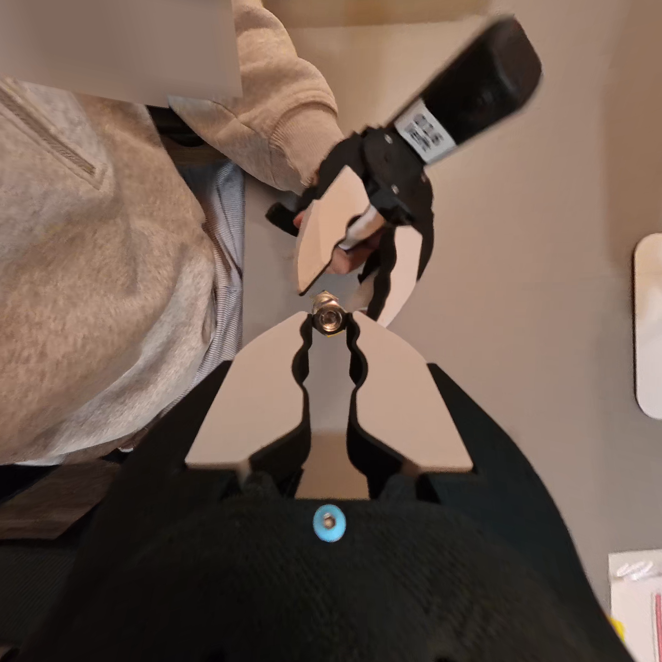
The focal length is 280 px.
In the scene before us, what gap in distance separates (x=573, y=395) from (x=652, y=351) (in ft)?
0.36

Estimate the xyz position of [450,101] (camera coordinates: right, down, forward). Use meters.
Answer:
(0.072, -0.139, 0.168)

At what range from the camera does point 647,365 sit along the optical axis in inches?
13.38

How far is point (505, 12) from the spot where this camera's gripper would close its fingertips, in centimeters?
48.3

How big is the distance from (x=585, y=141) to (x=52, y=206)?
54.7 cm

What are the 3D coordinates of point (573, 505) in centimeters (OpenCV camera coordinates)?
(29.5, 21.3, 33.8)

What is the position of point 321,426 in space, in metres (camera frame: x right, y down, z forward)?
(-0.011, 0.114, 0.330)

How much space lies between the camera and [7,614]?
0.903ft

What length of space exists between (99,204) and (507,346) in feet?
1.41

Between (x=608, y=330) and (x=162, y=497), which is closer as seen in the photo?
(x=162, y=497)

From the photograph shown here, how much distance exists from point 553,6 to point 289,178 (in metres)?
0.40

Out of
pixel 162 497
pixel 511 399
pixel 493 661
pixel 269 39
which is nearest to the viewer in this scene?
pixel 493 661

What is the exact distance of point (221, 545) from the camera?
47 millimetres

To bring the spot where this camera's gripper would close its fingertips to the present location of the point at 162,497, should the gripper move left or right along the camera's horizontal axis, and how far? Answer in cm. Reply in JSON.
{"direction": "left", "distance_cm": 3.4}

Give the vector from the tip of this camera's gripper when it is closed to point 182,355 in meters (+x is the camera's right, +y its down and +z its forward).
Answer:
(-0.168, 0.035, 0.168)

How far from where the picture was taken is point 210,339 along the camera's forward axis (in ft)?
1.23

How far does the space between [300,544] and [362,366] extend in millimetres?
56

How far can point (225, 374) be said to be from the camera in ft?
0.29

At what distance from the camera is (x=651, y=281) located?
34.1 cm

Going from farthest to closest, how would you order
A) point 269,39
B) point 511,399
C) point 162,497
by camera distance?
1. point 511,399
2. point 269,39
3. point 162,497

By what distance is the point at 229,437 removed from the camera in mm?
70

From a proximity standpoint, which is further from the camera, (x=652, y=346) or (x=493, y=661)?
(x=652, y=346)

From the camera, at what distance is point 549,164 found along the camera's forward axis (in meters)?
0.34

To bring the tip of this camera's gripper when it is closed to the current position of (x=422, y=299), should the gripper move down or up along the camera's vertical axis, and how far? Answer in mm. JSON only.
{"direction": "up", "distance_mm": 31}

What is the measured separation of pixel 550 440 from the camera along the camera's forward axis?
33.9cm

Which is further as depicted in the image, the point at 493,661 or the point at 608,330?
the point at 608,330

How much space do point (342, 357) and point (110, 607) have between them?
11.63 inches
